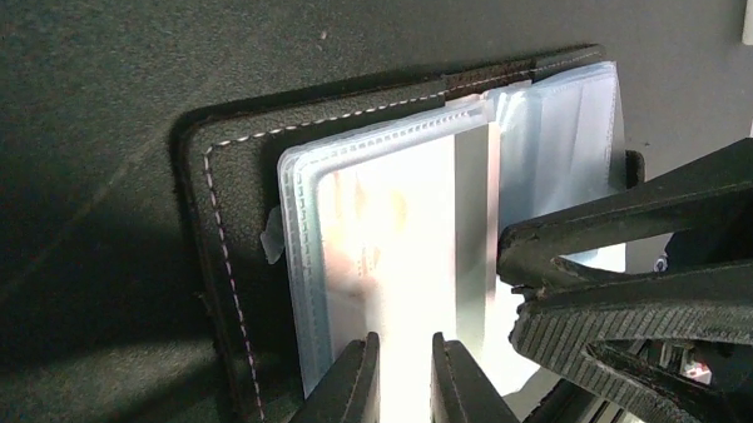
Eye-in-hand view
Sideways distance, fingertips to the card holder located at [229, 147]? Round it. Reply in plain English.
3 cm to the left to line up with the card holder.

